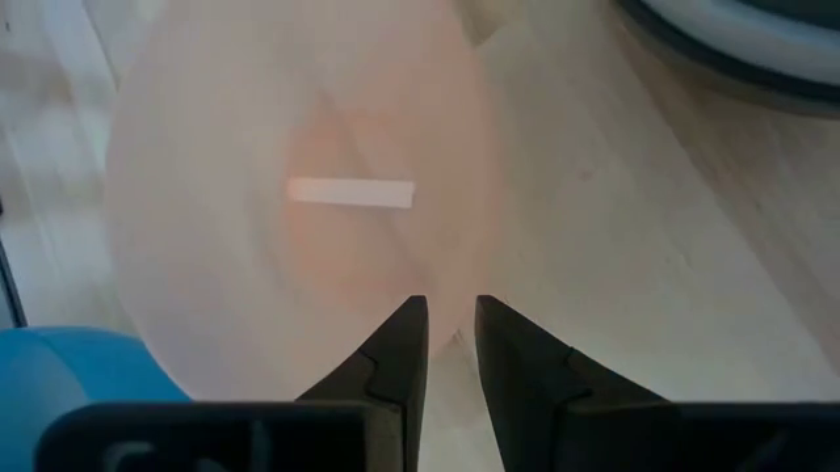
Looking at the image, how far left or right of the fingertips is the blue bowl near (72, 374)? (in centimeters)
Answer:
Left by 17.5 cm
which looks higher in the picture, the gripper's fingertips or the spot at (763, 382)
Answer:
The gripper's fingertips
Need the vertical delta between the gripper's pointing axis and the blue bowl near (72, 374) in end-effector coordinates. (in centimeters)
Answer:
Down by 7.5 cm
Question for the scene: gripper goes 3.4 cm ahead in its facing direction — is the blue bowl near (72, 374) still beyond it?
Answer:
Yes
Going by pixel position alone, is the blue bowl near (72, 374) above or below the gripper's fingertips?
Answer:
Below
